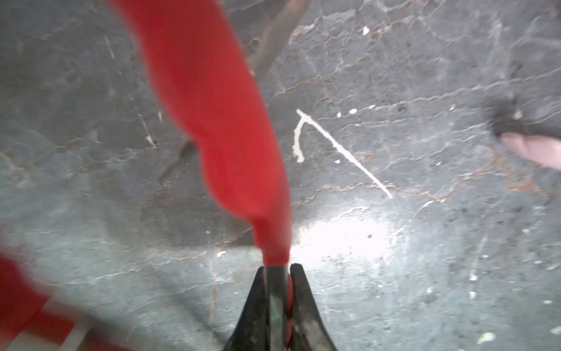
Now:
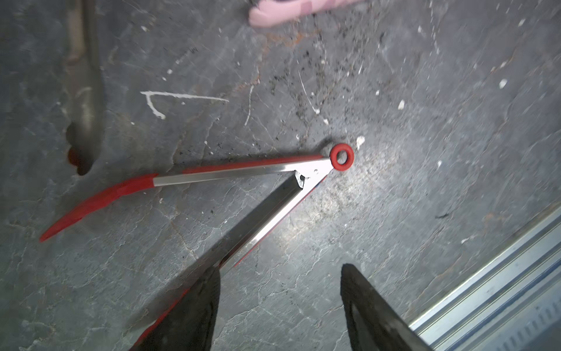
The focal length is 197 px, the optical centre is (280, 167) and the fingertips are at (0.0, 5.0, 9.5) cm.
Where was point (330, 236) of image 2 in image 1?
out of view
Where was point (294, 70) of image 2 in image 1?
[489, 218]
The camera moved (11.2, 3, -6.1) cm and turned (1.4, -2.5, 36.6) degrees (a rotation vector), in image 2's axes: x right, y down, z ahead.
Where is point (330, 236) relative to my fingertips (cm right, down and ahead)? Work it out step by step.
Same point in image 1: out of view, so can't triangulate
Depth ≈ 19.9 cm
Right of the camera ≈ 5.1 cm
Down from the camera ≈ 6.5 cm
From the fingertips = (right, down, depth) - fingertips = (5.1, 6.5, 19.9) - (0.0, 5.0, 9.5) = (5.1, 1.5, 10.4) cm
If I closed now, would that point be between the fingertips? no
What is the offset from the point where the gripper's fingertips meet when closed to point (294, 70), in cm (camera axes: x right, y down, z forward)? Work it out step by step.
Same point in image 1: (489, 218)
Lens distortion: small
Without the rotation = (489, 218) rotated by (-1.4, 2.5, -36.6) degrees = (497, 81)
Parallax in x = 497 - 294 = 203 px
Pixels from centre = 497 - 280 = 217 px
Depth = (focal length · move right - pixels from centre · move ahead) / parallax = (197 · 11.2 - 217 · (-6.1)) / 203 = (2206.4 - (-1323.7)) / 203 = 3530.1 / 203 = 17.4 cm
Right of the camera ≈ 1.3 cm
Down from the camera ≈ -8.0 cm
From the fingertips = (right, down, depth) - fingertips = (1.3, -8.0, 17.4) - (0.0, 5.0, 9.5) = (1.3, -13.0, 7.9) cm
If I closed now, would that point be between the fingertips? no
